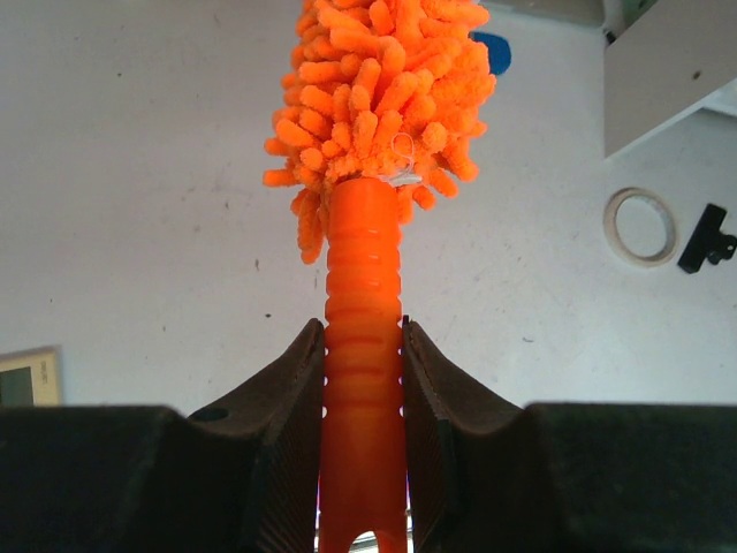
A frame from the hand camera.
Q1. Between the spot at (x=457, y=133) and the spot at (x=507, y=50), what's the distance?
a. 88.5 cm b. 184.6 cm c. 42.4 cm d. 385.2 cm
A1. c.

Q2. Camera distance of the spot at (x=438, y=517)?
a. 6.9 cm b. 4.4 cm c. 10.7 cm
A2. a.

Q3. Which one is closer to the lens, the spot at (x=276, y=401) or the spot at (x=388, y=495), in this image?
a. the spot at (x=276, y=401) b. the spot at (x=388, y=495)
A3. a.

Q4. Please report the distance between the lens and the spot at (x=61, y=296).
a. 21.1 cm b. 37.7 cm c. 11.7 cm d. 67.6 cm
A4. b.

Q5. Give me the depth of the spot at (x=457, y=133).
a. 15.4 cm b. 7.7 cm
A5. a.

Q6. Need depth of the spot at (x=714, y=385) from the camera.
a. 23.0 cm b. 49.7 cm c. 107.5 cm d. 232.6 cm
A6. b.

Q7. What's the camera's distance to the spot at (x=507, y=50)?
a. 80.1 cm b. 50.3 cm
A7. b.

